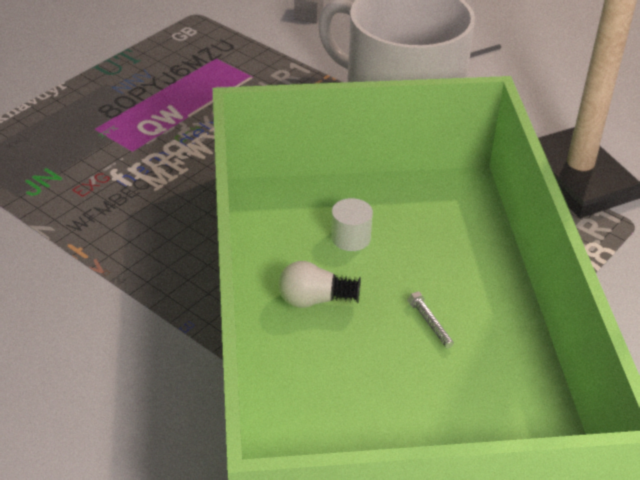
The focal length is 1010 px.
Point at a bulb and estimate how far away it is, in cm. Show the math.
Position in the image: (315, 285)
Opposite edges: (278, 284), (360, 284)
Apparent span = 360 − 278 = 82 px
True span ≈ 4.9 cm
Distance = focal length × true span / apparent span = 1010 × 4.9 / 82 = 60.4 cm
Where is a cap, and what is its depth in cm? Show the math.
Position in the image: (351, 224)
Opposite edges: (350, 250), (353, 199)
Apparent span = √((353 − 350)² + (250 − 199)²) = 51 px
True span ≈ 3.3 cm
Distance = focal length × true span / apparent span = 1010 × 3.3 / 51 = 65.4 cm
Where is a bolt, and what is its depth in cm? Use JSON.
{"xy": [430, 318], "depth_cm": 60.4}
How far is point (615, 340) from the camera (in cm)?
50.6
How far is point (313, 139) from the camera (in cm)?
69.2
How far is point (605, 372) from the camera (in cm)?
51.7
